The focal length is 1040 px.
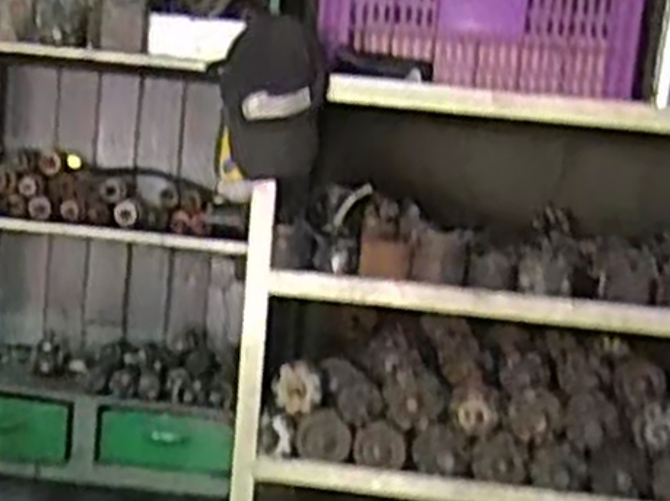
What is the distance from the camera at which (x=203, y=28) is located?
1.96m

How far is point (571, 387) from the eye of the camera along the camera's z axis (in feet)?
6.11

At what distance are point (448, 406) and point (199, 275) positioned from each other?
2.526 ft

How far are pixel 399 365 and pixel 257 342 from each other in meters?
0.25

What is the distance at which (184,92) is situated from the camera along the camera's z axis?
2255mm

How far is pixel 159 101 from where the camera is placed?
225.3 cm

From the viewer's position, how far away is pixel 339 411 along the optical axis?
5.856 ft

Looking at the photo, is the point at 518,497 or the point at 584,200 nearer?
the point at 518,497

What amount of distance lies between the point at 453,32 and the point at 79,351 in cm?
109.7

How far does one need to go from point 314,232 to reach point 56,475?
0.76 metres

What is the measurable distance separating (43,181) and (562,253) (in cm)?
108.7

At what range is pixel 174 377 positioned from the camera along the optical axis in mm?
2103

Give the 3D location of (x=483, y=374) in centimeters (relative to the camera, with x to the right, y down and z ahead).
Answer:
(26.9, 22.4, 185.9)

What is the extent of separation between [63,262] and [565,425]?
117.9 cm

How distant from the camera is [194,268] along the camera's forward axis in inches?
91.56

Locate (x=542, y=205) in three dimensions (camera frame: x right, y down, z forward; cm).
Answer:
(41.1, -8.7, 207.1)

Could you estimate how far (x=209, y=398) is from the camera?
205.6 cm

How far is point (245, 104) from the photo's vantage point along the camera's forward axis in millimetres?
1624

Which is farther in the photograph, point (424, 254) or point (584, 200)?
point (584, 200)

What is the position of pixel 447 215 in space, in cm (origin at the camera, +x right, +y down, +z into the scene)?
(22.4, -6.7, 207.6)
